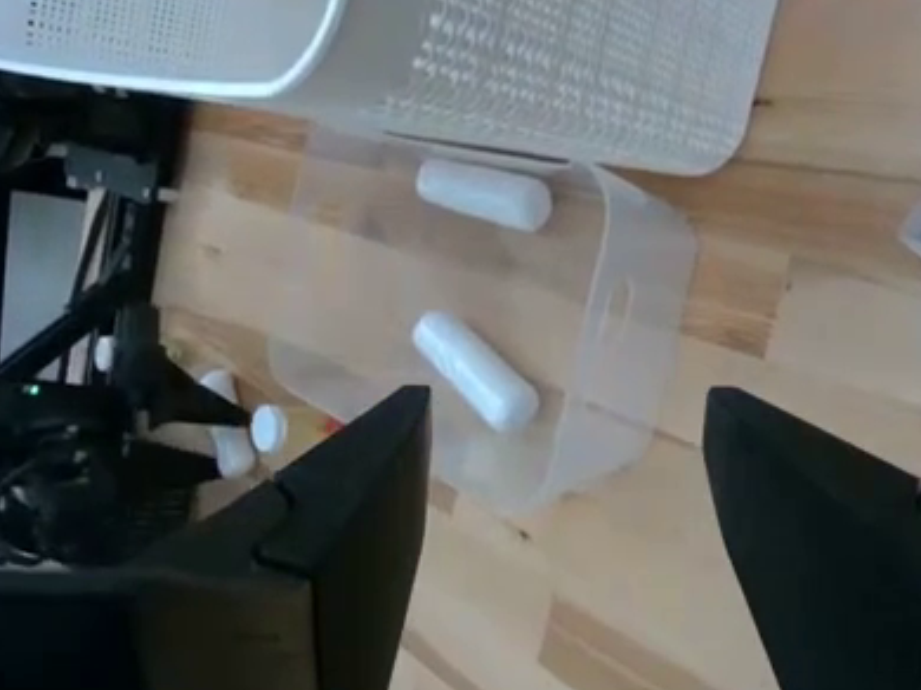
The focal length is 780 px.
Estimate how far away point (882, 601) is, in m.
0.066
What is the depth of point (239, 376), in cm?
58.2
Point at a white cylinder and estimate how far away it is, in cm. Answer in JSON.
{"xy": [461, 355], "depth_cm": 39.1}
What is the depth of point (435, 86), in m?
0.185
